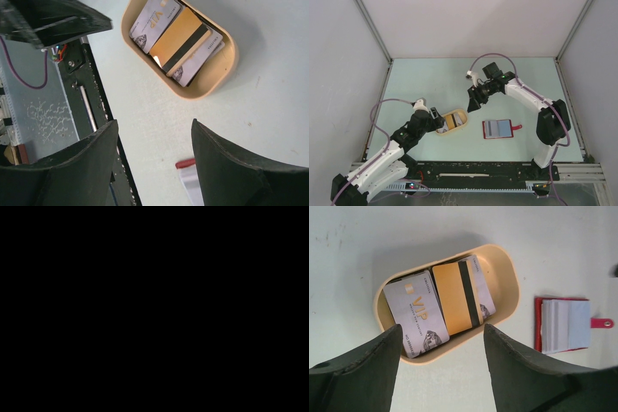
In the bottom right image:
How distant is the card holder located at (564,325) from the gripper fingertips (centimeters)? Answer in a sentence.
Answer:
The distance from the fingertips to the card holder located at (564,325) is 30.1 centimeters.
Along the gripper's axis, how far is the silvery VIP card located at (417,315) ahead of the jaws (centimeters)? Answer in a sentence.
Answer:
Projected onto the approach axis, the distance from the fingertips to the silvery VIP card located at (417,315) comes to 4.9 centimeters.
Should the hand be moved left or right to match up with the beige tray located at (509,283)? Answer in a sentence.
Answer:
To bring the tool in line with the beige tray located at (509,283), nudge it right.
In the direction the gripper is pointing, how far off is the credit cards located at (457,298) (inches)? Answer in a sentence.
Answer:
The forward distance from the fingertips along the gripper's axis to the credit cards located at (457,298) is 3.1 inches.
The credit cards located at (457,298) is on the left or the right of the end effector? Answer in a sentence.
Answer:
Horizontally, the credit cards located at (457,298) is offset from the gripper to the right.
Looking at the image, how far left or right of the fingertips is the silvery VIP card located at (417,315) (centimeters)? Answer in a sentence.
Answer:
The left-right offset of the silvery VIP card located at (417,315) with respect to the end effector is 2.9 centimeters left.
